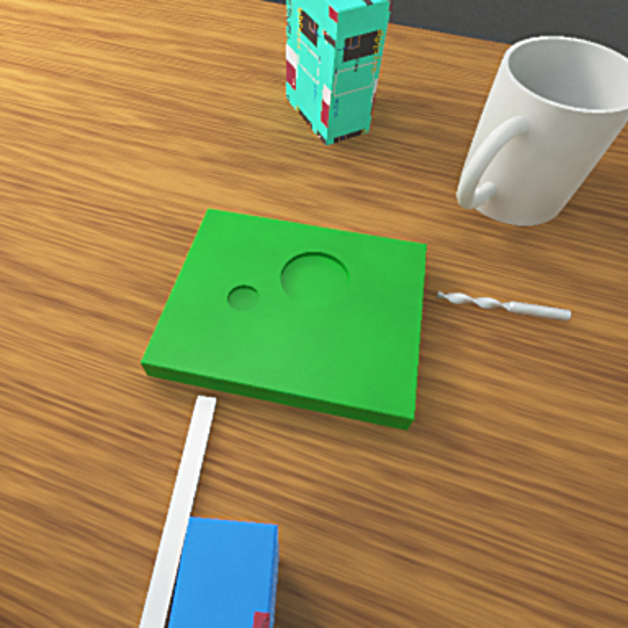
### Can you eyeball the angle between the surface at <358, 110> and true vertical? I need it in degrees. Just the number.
0

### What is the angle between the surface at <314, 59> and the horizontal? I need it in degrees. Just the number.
90

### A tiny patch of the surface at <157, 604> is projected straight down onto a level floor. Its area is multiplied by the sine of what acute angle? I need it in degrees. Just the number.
89

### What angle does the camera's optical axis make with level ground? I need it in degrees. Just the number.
57

